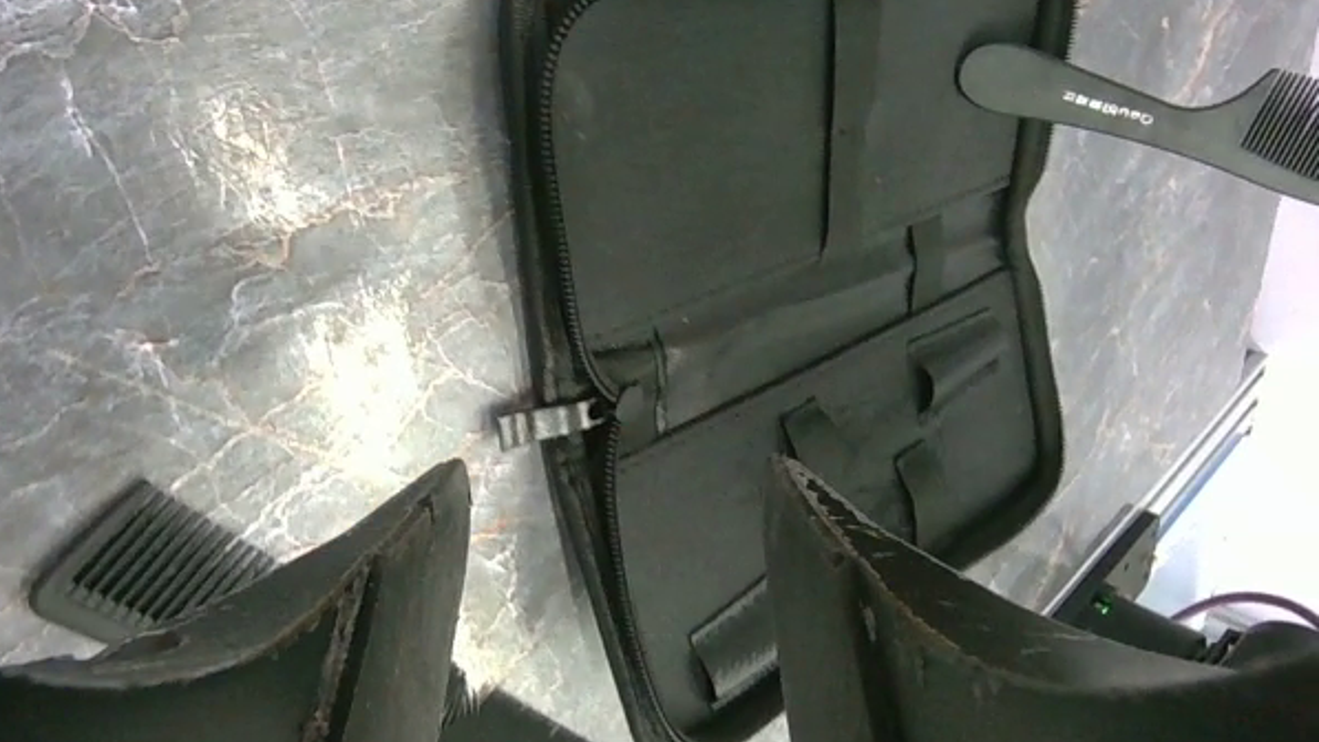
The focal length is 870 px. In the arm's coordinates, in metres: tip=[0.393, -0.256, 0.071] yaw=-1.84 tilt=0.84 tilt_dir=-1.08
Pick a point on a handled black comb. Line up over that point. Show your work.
Handled black comb: at (1258, 135)
Spot straight below the gripper: (443, 383)
Error right in the image ≈ 0.234 m
Error up in the image ≈ 0.048 m
Image right, in the arm's axes = (cos(yaw), sin(yaw)) = (cos(-1.84), sin(-1.84)) = (-0.266, -0.964)
Image up, in the arm's axes = (-sin(yaw), cos(yaw)) = (0.964, -0.266)
Move = error right × image right + error up × image up = 0.234 × (-0.266, -0.964) + 0.048 × (0.964, -0.266) = (-0.016, -0.238) m
Target = tip + move = (0.393, -0.256) + (-0.016, -0.238) = (0.377, -0.494) m
Length of the move = √((-0.016)² + (-0.238)²) = 0.239 m
Lined up before moving (within 0.02 m)? 0.239 ≥ 0.02, so no
